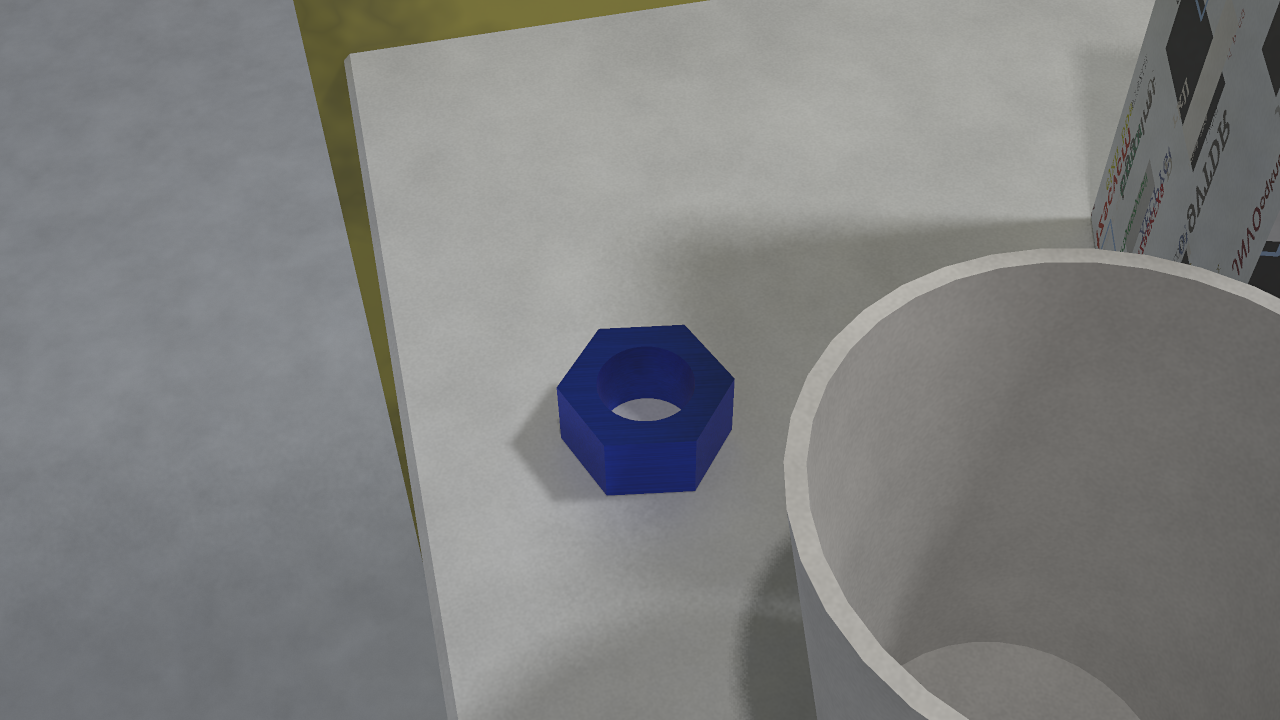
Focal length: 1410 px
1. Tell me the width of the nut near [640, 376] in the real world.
In reality, the nut near [640, 376] is 3.6 cm wide.
